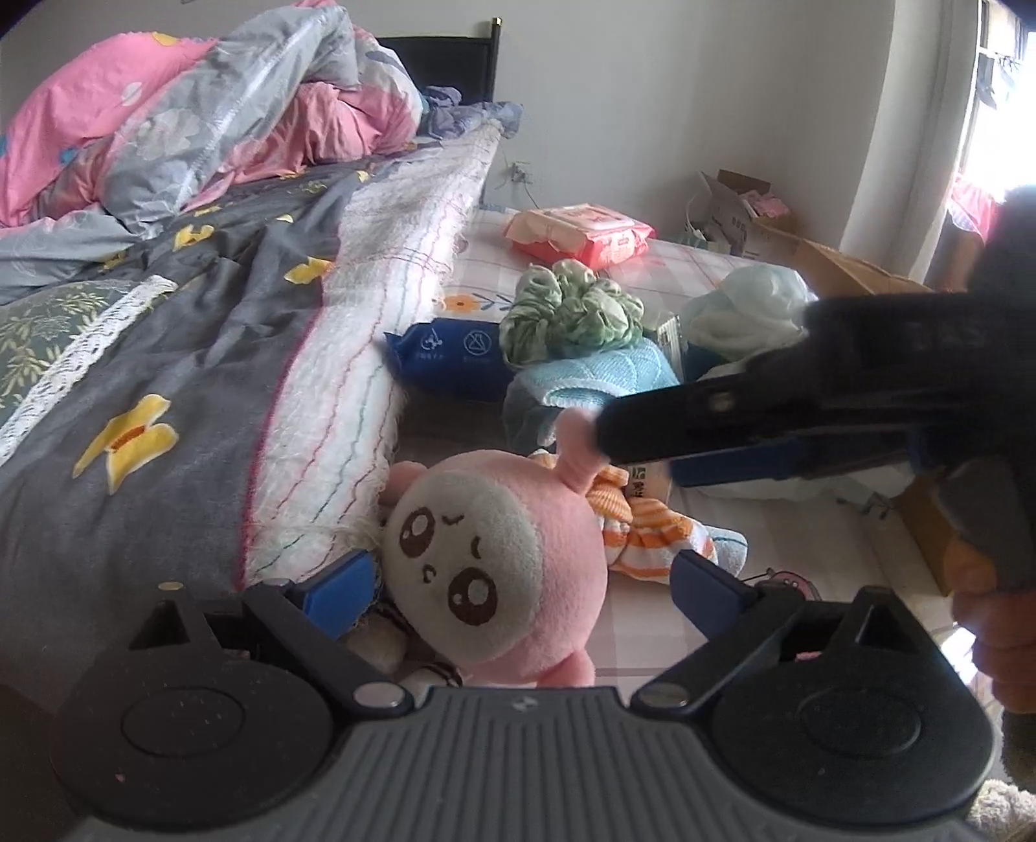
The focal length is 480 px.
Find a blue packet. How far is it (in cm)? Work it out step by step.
Location: (454, 357)
Edge pixels: (445, 395), (452, 318)
Size in pixels = √((452 - 445)² + (395 - 318)²) = 77 px
True size ≈ 4.4 cm
Depth = focal length · true size / size in pixels = 480 · 4.4 / 77 = 27.4 cm
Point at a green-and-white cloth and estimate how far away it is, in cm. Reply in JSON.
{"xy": [566, 311], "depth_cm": 24.3}
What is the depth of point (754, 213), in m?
1.569
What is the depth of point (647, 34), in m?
1.371
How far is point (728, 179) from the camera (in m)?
1.771
